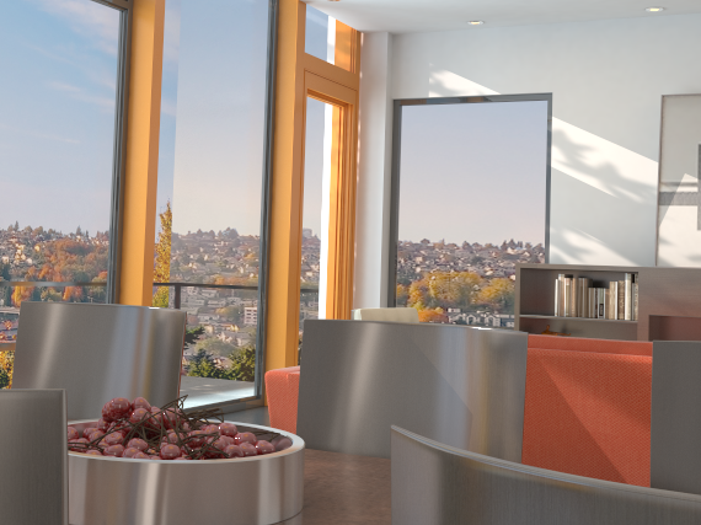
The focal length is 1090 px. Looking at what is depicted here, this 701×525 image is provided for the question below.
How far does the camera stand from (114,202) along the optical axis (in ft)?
21.6

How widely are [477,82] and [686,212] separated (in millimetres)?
2056

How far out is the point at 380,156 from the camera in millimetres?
9483

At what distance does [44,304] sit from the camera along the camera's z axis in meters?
2.63

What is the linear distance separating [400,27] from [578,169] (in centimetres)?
192

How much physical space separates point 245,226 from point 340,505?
6.48 m

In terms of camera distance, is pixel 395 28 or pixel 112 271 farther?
pixel 395 28

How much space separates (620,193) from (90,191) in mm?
4412

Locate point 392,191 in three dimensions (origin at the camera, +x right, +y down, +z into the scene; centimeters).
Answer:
(37, -63, 962)

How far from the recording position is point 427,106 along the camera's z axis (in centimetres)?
954

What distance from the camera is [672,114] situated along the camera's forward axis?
335 inches

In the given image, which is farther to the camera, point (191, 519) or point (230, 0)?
point (230, 0)

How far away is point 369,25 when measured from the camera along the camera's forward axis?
9.22 metres

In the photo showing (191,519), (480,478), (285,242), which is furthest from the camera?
(285,242)

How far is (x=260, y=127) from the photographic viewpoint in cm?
827

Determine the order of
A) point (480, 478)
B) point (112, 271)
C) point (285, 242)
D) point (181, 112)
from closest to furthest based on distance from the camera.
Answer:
point (480, 478), point (112, 271), point (181, 112), point (285, 242)

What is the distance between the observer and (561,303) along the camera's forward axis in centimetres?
835

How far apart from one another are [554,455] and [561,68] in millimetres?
5449

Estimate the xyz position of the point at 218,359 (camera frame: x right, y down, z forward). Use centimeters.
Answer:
(-95, 69, 781)

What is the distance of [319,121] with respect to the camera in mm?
9022

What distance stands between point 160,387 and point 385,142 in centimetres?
715

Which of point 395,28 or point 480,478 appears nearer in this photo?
point 480,478

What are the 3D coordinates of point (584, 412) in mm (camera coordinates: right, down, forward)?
(845, 540, 4082)
